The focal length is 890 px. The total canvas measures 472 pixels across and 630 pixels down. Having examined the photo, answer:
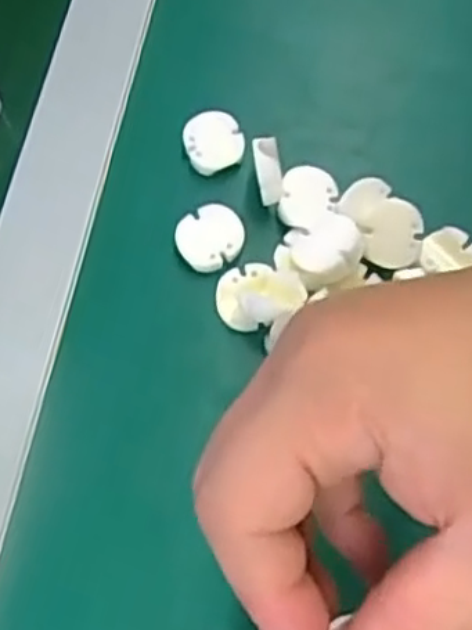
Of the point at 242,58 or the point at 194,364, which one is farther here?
the point at 242,58

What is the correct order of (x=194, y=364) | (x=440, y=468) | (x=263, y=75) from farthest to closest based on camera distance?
(x=263, y=75), (x=194, y=364), (x=440, y=468)

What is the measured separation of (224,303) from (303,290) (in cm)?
3.3

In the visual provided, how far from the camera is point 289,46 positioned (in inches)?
16.34

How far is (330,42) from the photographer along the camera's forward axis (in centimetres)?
41.6

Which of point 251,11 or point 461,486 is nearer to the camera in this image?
point 461,486

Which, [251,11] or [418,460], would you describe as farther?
[251,11]

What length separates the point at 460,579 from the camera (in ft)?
0.661

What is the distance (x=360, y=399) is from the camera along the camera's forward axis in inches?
7.60

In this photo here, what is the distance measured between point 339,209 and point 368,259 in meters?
0.023

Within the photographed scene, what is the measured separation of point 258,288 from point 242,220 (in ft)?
0.109

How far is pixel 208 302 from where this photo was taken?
368mm

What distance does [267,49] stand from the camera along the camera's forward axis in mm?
413

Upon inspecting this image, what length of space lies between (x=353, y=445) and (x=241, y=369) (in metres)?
0.168

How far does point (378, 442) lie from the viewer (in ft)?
0.637

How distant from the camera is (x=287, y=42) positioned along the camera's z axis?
415 mm

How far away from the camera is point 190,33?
1.353ft

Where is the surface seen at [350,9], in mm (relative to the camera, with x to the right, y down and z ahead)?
(56, -149, 418)

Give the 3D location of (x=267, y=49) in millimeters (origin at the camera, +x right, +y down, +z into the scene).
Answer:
(15, -127, 413)

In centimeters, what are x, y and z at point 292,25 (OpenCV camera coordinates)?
(2.8, -14.0, 41.7)

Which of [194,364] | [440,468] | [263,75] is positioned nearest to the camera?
[440,468]

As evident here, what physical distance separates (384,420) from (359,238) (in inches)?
6.71

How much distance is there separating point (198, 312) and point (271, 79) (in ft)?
0.399
